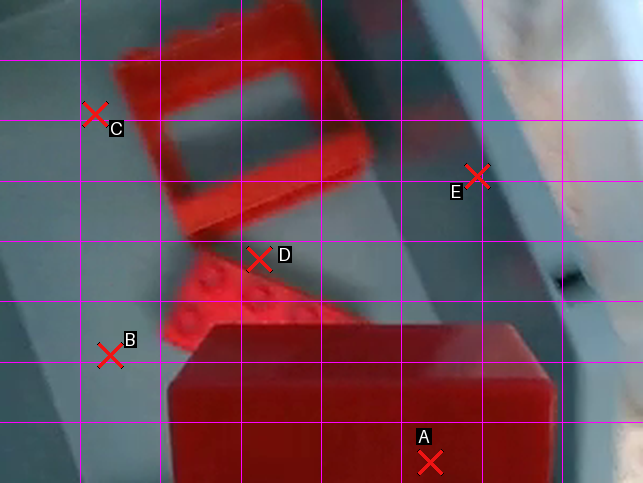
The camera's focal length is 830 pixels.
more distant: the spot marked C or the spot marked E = spot marked C
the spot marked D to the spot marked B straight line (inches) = 2
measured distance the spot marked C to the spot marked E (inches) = 6
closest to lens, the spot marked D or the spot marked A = spot marked A
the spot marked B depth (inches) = 11
